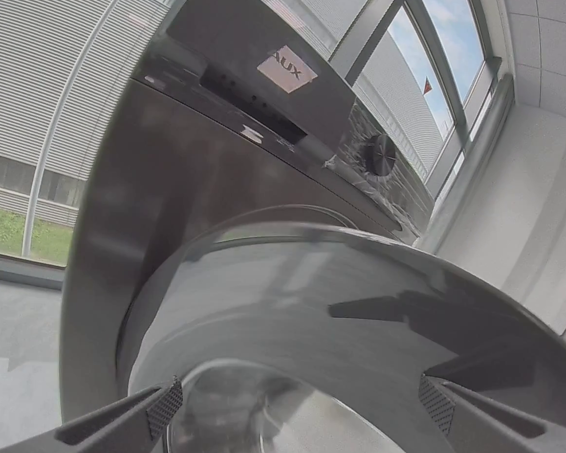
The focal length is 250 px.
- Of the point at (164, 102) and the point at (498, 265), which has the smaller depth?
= point at (164, 102)
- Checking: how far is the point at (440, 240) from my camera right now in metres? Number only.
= 2.12
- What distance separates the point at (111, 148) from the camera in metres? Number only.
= 0.18
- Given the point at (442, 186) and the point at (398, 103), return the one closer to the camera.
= point at (398, 103)
